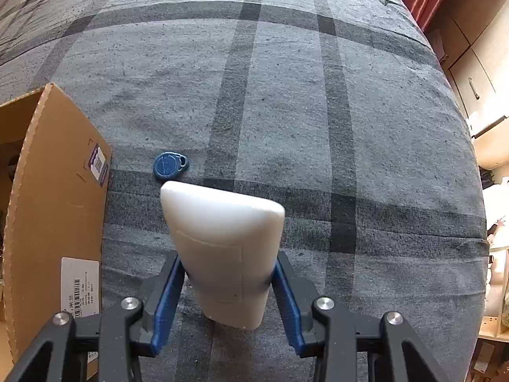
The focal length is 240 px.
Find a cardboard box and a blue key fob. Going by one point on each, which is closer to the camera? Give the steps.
Cardboard box: at (54, 201), depth ~ 13.1 cm
Blue key fob: at (170, 164), depth ~ 21.8 cm
Compare the depths: 13.1 < 21.8
Closer: cardboard box
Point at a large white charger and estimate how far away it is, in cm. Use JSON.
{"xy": [224, 235], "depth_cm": 7.9}
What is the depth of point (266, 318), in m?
0.183
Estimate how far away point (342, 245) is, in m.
0.197
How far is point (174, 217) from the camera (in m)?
0.084
